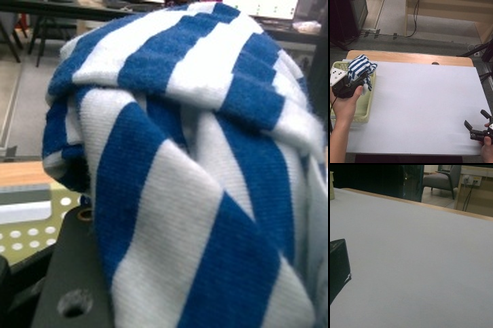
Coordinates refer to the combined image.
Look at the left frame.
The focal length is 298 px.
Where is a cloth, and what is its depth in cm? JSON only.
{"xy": [197, 170], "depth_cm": 5.8}
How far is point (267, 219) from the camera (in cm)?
6.1
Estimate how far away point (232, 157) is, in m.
0.062
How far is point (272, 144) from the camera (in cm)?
6.6
